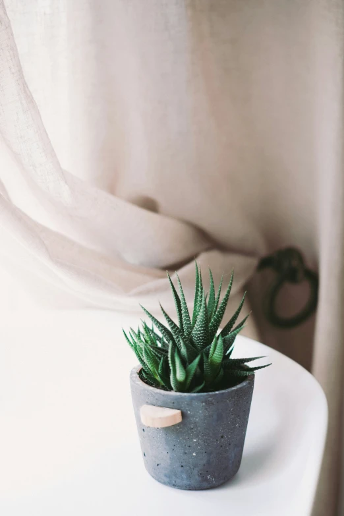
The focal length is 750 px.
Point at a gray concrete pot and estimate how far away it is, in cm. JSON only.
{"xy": [194, 435], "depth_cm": 53.0}
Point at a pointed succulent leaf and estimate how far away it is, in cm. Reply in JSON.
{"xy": [220, 312], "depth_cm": 56.9}
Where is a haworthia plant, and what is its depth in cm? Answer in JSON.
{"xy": [192, 343], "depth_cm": 55.8}
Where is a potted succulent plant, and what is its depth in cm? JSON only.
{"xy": [192, 390], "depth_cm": 53.9}
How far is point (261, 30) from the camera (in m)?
0.817
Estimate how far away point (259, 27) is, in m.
0.816
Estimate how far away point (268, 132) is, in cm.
85.0
